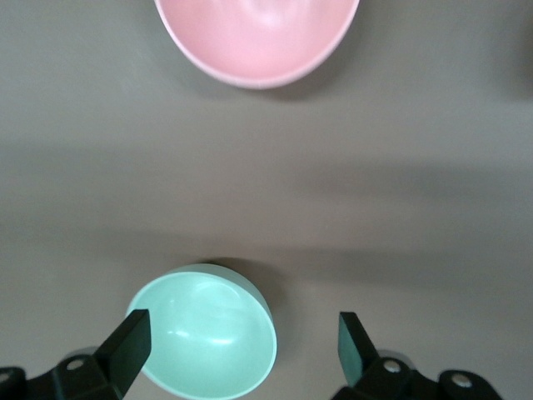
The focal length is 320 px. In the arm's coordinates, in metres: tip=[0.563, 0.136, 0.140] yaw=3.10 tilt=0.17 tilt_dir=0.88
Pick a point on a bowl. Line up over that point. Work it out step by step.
Bowl: pixel (213, 333)
Where the gripper would land: (271, 226)
Error right in the image: about -0.061 m
Error up in the image: about -0.118 m
Image right, in the arm's axes = (cos(yaw), sin(yaw)) = (cos(3.10), sin(3.10)) = (-0.999, 0.042)
Image up, in the arm's axes = (-sin(yaw), cos(yaw)) = (-0.042, -0.999)
Move = error right * image right + error up * image up = -0.061 * (-0.999, 0.042) + (-0.118) * (-0.042, -0.999) = (0.066, 0.115) m
Goal = tip + move = (0.563, 0.136) + (0.066, 0.115) = (0.629, 0.251) m
Distance to move = sqrt(0.066^2 + 0.115^2) = 0.133 m
Lined up before the move (within 0.02 m)? 0.133 >= 0.02, so no
